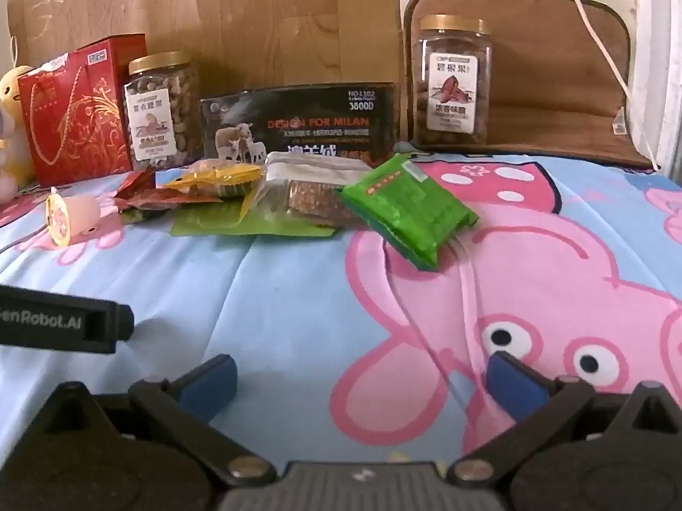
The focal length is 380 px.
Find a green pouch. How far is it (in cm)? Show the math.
Pixel: (414, 214)
Opposite edges: (368, 175), (446, 240)
Size in pixels = √((446 − 368)² + (240 − 175)²) = 102 px
Physical size ≈ 5.7 cm
Distance from the camera = focal length × physical size / size in pixels = 380 × 5.7 / 102 = 21.2 cm
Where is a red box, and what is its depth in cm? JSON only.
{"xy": [73, 97], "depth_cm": 37.2}
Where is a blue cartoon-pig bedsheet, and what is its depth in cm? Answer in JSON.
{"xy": [610, 279], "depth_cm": 18.9}
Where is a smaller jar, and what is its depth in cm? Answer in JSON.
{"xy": [451, 53], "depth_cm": 38.6}
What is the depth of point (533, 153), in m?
0.405
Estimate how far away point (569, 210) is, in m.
0.266
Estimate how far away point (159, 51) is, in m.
0.472
